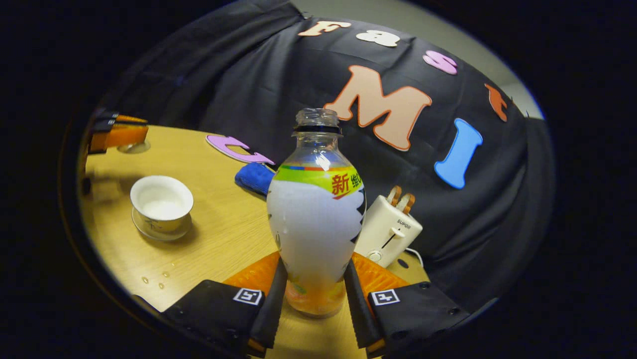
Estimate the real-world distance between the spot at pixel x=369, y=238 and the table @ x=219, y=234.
Approximately 301 millimetres.

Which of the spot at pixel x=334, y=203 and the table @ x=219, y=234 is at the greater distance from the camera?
The table @ x=219, y=234.

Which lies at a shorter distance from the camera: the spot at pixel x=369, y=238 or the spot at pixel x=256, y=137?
The spot at pixel x=369, y=238.

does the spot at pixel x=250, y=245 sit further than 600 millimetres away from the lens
No.

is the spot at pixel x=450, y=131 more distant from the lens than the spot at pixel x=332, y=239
Yes.

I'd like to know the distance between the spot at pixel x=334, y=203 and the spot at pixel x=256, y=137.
Approximately 845 millimetres.

